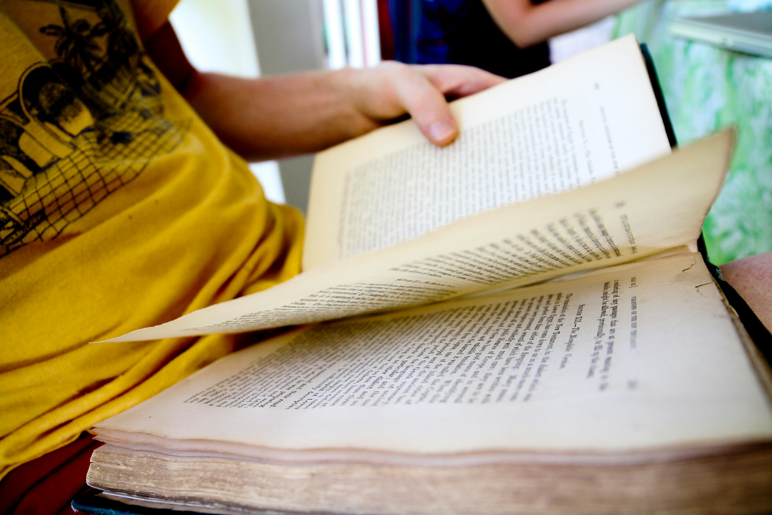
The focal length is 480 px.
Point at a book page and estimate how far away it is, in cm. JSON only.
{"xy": [492, 248], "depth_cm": 18.2}
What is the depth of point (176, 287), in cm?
25.5
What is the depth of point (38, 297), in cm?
22.6
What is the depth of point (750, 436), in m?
0.121
